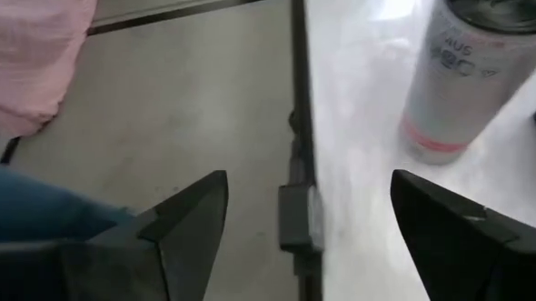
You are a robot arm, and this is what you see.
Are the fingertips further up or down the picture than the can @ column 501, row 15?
down

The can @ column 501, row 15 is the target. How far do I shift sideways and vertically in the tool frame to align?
81 millimetres to the right and 61 millimetres up

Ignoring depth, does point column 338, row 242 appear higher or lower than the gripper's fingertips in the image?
lower

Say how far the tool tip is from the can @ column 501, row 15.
108 millimetres

